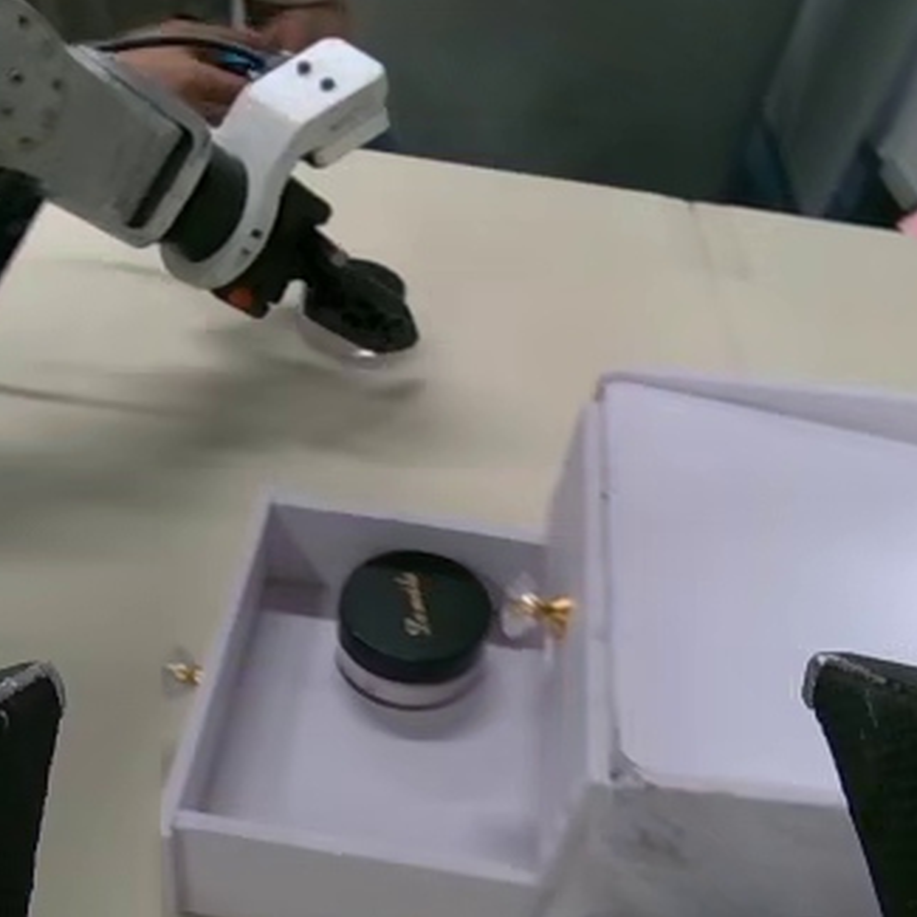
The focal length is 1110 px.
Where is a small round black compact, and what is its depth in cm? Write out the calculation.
Location: (413, 619)
Edges: (416, 554), (416, 706)
Span in pixels = 706 - 554 = 152 px
True span ≈ 5.4 cm
Distance = focal length × true span / span in pixels = 1110 × 5.4 / 152 = 39.4 cm
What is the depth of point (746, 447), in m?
0.338
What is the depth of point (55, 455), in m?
0.476
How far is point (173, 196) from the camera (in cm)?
43.4
